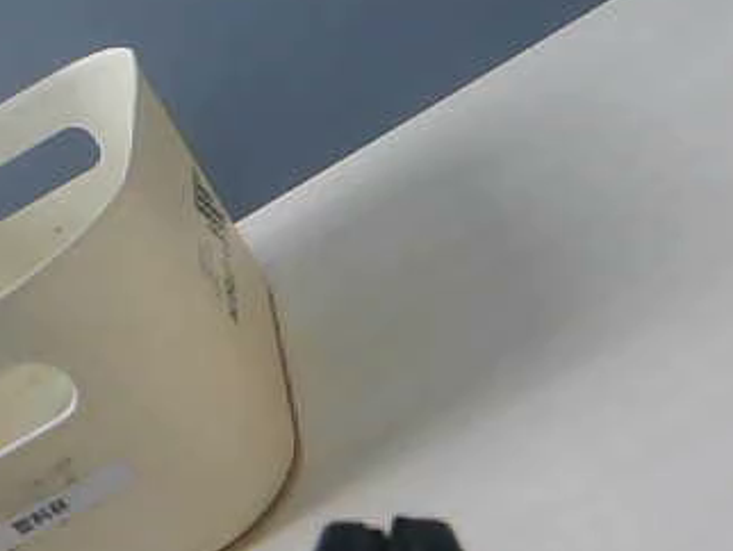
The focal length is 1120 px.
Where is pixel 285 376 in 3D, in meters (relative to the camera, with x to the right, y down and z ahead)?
(-0.037, 0.046, 0.513)

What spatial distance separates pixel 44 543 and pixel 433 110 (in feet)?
1.174

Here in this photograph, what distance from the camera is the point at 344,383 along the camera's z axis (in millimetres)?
488

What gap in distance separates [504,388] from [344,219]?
20.5 centimetres

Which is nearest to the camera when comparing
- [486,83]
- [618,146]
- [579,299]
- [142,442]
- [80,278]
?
[80,278]

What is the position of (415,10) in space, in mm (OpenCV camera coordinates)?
(42, -229, 975)

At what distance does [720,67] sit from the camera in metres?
0.540

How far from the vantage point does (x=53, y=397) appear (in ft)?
1.989

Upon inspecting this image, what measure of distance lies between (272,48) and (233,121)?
0.238 feet

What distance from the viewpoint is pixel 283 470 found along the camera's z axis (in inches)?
17.39

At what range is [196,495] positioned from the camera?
41.5 cm

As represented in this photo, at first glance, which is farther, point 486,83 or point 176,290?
point 486,83

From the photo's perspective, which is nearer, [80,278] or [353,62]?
[80,278]

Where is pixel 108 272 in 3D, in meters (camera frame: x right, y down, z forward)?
(-0.085, -0.001, 0.373)

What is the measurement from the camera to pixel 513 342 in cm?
45.1

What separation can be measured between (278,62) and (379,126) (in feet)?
0.353

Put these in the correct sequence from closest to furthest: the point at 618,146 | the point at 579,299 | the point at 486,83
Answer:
the point at 579,299
the point at 618,146
the point at 486,83

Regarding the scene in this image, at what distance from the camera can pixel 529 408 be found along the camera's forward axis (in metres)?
0.414

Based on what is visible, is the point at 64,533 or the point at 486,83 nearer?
the point at 64,533

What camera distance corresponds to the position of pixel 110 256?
37.3 centimetres

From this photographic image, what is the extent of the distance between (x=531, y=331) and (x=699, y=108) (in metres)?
0.150

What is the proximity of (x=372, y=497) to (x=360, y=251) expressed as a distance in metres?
0.182

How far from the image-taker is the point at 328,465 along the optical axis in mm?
447
